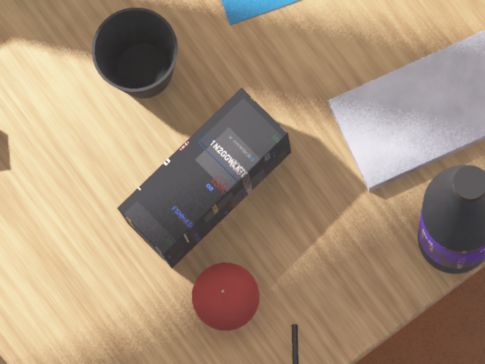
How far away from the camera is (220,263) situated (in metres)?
2.030

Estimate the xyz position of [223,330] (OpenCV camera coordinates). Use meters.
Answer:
(-0.019, 0.148, 2.028)

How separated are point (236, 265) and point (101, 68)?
0.787 ft

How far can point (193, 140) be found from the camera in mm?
2000

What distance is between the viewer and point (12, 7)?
2136mm

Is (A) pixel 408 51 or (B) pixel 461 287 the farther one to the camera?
(B) pixel 461 287

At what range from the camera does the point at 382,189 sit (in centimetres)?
207.7

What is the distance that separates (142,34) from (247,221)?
0.221 meters

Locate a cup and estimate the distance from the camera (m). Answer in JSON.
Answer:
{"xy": [136, 51], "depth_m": 2.115}

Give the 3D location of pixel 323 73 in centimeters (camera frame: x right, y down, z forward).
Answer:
(8.4, -11.2, 210.3)

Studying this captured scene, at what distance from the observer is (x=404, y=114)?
2.069 meters

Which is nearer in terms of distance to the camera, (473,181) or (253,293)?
(473,181)

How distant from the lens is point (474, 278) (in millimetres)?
2748

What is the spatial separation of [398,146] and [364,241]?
103 mm

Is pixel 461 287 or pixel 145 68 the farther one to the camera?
pixel 461 287

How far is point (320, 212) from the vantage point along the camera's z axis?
6.811ft

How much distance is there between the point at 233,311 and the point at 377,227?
0.180 metres

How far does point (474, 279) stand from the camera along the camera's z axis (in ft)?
9.015
